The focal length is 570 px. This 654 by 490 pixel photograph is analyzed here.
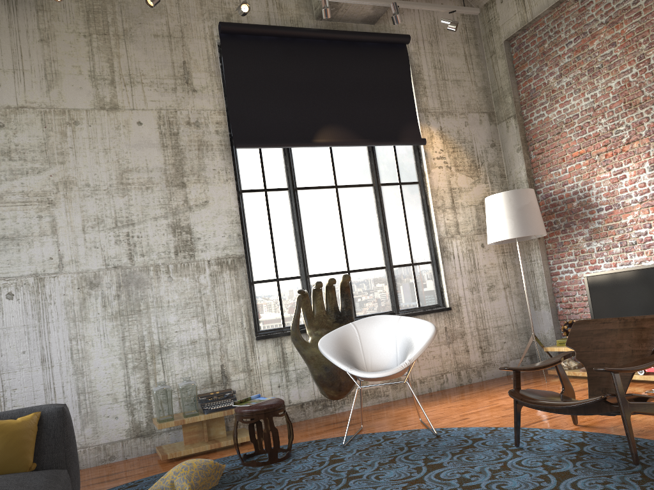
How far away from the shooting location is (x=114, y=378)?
5.51 metres

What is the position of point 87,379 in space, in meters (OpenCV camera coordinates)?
(-2.30, 1.11, 5.42)

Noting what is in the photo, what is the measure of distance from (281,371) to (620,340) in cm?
339

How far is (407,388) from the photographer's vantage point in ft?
22.0

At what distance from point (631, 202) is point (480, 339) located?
7.76ft

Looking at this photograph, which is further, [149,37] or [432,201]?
[432,201]

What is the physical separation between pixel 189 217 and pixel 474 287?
12.1 ft

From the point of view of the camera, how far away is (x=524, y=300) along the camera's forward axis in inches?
297

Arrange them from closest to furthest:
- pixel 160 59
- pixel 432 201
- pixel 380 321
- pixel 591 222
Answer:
pixel 380 321 < pixel 160 59 < pixel 591 222 < pixel 432 201

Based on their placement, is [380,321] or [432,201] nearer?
[380,321]

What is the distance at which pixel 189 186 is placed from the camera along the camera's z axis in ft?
19.8

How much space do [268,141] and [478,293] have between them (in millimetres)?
3276

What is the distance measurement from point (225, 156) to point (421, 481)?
13.4 ft

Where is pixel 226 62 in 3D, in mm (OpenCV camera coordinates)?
(-1129, -2252, 6355)

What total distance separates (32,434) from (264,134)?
4.27 m

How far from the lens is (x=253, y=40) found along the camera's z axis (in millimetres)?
6520

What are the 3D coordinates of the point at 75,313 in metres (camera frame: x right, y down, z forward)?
(-2.43, 0.49, 5.46)

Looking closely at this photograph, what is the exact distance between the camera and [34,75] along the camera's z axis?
560 cm

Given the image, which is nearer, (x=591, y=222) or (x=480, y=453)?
(x=480, y=453)

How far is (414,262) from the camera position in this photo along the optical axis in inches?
279

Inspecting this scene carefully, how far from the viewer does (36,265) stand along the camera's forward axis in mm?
5382

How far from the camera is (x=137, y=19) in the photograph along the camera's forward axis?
607 cm

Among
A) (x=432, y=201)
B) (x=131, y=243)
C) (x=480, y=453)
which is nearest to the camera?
(x=480, y=453)
